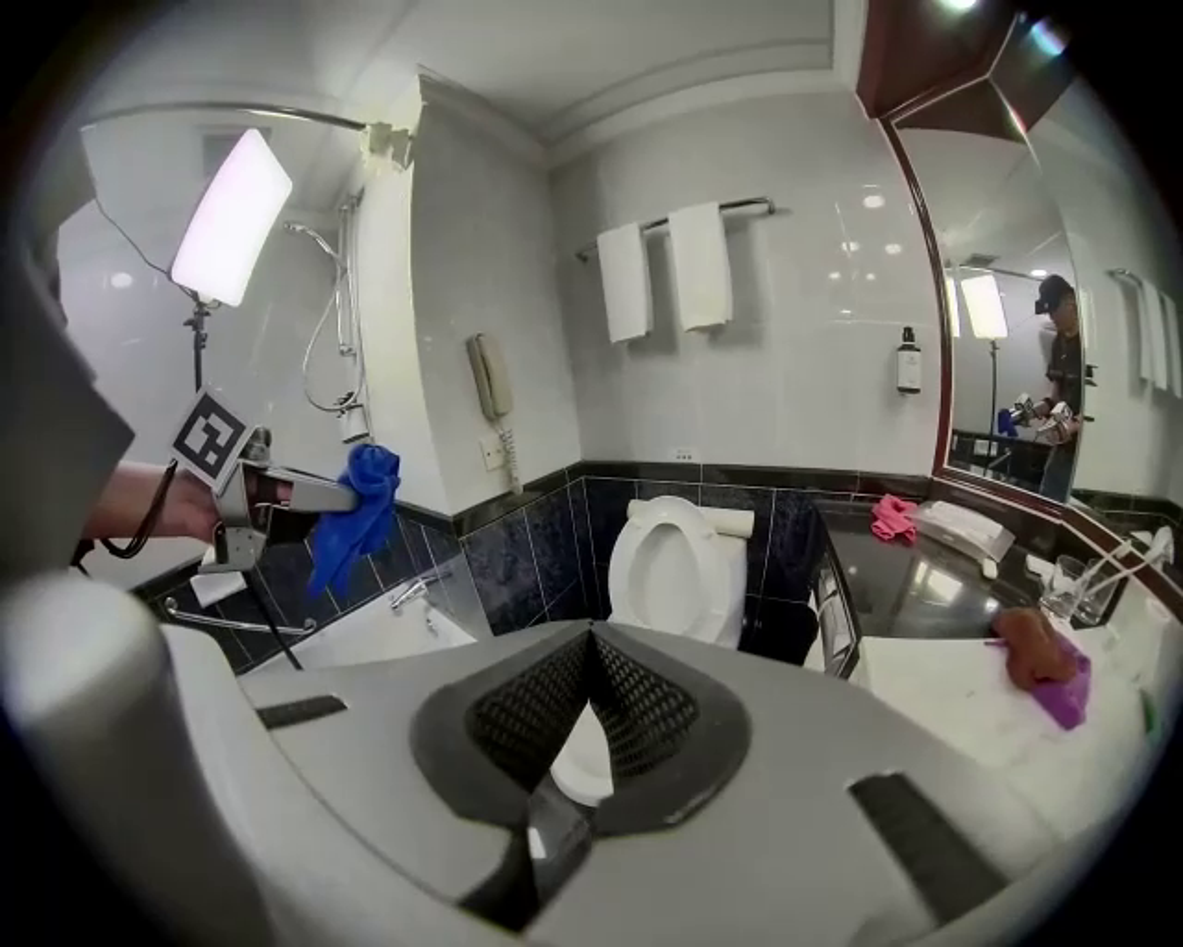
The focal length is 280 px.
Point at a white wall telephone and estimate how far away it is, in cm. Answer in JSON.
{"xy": [490, 376], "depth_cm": 65.2}
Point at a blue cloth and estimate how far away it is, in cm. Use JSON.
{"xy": [342, 537], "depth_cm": 22.2}
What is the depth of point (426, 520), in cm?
73.5
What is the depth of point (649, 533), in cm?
75.6
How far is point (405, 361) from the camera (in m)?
0.569
